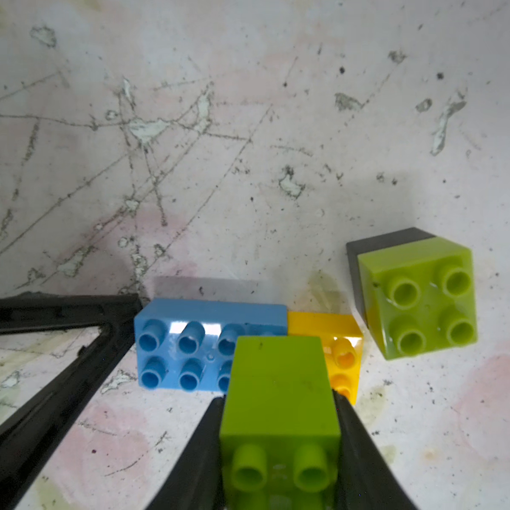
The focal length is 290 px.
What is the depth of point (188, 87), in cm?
11.7
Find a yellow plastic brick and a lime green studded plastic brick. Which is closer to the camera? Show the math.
Yellow plastic brick: pixel (334, 328), depth ≈ 12.6 cm
Lime green studded plastic brick: pixel (280, 436), depth ≈ 7.6 cm
Compare the depths: 7.6 < 12.6
Answer: lime green studded plastic brick
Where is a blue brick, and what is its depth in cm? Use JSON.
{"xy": [187, 332], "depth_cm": 11.5}
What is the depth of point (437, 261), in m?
0.091
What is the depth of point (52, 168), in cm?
12.5
